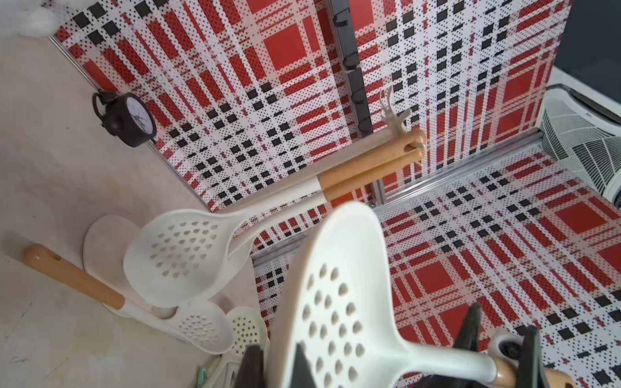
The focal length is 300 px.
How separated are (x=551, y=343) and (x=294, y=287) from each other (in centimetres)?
84.3

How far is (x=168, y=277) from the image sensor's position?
1.077 ft

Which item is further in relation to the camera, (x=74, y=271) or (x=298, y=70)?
(x=298, y=70)

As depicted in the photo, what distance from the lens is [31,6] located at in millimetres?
293

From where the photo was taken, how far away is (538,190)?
35.70 inches

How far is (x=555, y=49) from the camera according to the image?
0.80 metres

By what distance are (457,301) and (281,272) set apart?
19.40 inches

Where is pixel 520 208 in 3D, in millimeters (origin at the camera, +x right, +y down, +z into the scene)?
(558, 36, 892)

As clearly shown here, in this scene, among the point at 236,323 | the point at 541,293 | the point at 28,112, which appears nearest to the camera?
the point at 28,112

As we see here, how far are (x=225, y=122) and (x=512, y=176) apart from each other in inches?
32.61

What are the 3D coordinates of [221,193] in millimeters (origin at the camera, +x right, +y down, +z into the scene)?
(-253, -1, 817)

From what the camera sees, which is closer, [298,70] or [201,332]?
[201,332]

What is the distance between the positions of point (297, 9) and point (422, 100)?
0.39 m

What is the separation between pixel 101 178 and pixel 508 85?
944 mm

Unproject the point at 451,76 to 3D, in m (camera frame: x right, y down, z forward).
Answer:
(0.325, -0.260, 0.753)

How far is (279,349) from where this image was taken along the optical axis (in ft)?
0.27

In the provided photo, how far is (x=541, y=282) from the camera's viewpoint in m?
0.78

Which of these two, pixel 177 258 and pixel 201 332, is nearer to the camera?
pixel 177 258

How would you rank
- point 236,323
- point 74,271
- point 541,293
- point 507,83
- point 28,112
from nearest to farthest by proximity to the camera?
point 74,271 < point 28,112 < point 236,323 < point 541,293 < point 507,83

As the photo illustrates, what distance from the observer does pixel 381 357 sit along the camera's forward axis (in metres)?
0.17

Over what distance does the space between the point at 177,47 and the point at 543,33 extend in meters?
0.81

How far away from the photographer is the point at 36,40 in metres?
0.38

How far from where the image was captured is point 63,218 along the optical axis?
322 mm
